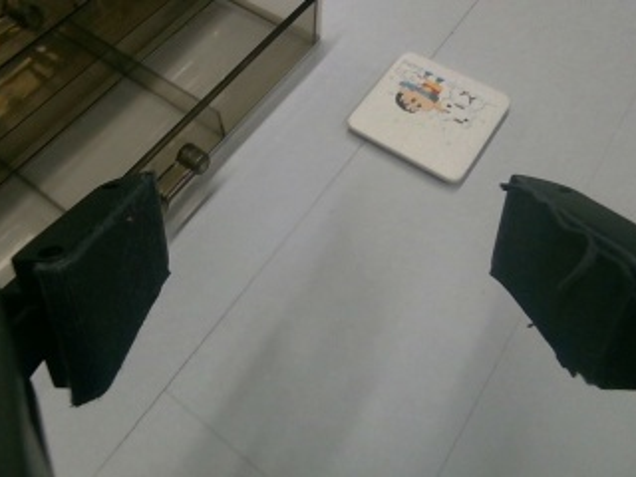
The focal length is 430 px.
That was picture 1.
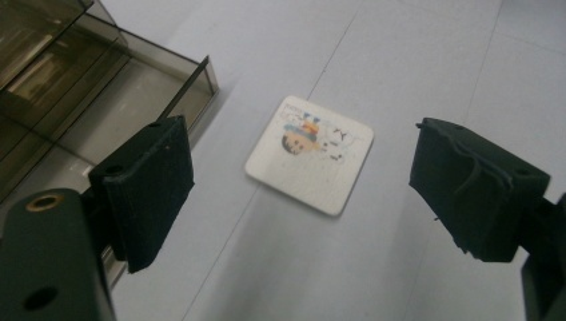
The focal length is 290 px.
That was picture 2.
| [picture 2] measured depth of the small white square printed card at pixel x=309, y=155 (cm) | 16.0 |
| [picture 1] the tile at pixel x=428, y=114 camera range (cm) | 19.7 |
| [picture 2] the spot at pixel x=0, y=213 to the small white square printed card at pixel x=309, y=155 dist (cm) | 17.0 |
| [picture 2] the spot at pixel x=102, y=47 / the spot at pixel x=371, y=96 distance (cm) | 18.4 |
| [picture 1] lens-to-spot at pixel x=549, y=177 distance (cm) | 19.0 |
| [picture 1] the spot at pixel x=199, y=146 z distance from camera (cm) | 18.4 |
